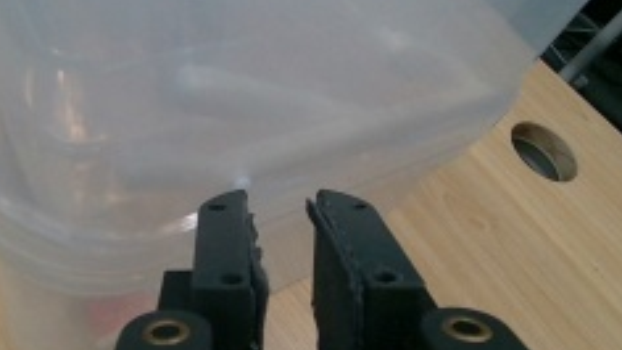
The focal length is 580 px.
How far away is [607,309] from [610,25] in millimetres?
1438

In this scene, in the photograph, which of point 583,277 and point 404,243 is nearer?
point 404,243

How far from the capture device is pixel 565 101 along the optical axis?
44.4cm

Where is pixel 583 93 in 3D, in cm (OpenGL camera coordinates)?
(78.4, 23.5, -179.2)

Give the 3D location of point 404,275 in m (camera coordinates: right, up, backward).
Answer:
(0.012, -0.014, -0.080)

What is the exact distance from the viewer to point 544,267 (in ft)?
1.084

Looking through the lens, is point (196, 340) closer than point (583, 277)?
Yes

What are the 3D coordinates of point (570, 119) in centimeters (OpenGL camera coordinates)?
(18.0, 3.8, -43.0)

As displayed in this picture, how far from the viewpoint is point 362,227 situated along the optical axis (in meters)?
0.094

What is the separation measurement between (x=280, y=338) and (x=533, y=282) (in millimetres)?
153

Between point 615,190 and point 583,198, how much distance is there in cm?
3.3

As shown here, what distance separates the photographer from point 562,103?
1.441ft

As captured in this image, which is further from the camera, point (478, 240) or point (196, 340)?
point (478, 240)

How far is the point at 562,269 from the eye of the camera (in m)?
0.335

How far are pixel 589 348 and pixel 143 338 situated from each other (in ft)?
0.976

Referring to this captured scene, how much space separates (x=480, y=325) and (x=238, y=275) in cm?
3.2

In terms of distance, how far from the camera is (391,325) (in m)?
0.077

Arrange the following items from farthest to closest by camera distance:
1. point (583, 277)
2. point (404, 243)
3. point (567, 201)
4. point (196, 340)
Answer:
point (567, 201)
point (583, 277)
point (404, 243)
point (196, 340)

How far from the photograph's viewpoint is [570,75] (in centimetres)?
167.2

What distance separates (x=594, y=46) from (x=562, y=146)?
4.444 ft

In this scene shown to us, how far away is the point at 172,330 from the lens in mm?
70

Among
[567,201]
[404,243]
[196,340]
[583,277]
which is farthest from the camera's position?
[567,201]

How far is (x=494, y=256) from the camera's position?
1.054 ft
